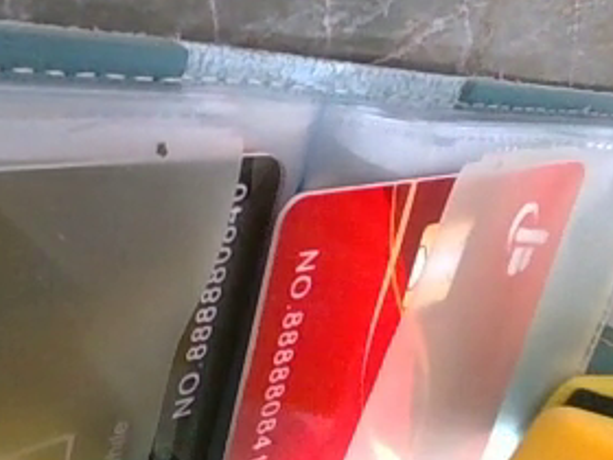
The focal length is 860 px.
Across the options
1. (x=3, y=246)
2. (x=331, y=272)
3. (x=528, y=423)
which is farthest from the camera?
(x=528, y=423)

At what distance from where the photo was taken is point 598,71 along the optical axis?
0.136 meters

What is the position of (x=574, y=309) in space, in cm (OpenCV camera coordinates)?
(3.9, 1.2, 13.7)

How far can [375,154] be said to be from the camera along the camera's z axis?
0.312ft

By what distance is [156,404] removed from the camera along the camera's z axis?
8.8 cm

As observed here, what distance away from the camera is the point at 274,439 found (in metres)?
0.098

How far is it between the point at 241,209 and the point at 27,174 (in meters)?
0.025

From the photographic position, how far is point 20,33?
2.68 inches

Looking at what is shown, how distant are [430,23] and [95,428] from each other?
6.0cm

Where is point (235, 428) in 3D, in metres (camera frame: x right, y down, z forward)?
(-0.008, 0.021, 0.093)

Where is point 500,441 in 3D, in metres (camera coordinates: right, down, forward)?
(0.029, 0.032, 0.138)

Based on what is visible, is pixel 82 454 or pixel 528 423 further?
pixel 528 423

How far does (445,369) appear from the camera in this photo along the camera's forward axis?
0.118 meters

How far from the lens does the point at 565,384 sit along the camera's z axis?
5.59 inches

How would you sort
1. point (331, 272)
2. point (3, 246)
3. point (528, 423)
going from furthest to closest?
point (528, 423), point (331, 272), point (3, 246)

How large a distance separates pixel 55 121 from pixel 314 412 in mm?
50

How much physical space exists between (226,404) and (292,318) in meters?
0.012

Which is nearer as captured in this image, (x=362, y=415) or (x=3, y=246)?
(x=3, y=246)

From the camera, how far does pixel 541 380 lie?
0.455 feet

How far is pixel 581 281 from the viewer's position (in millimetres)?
135
